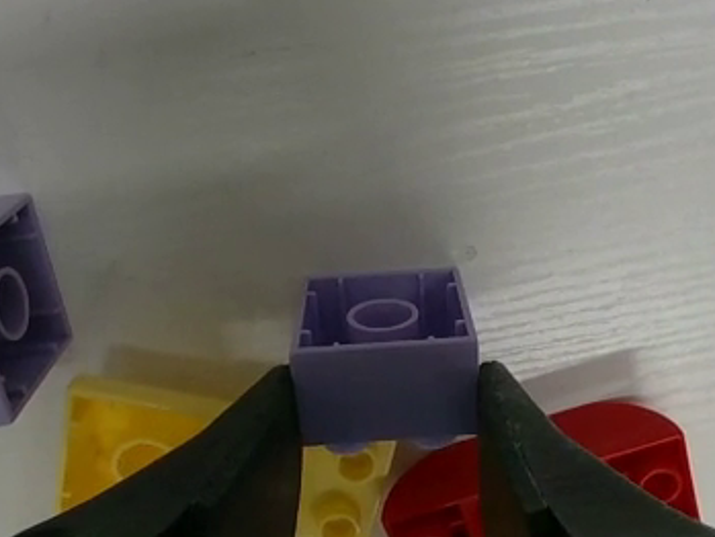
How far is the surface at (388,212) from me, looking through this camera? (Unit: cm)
Around 15.8 centimetres.
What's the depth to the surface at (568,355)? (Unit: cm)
Around 17.0 centimetres.
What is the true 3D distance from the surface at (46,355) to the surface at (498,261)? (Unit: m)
Around 0.089 metres.
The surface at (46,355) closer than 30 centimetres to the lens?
Yes.
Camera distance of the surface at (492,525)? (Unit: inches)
Around 4.4 inches.
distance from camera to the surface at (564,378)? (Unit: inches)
Around 6.8 inches.
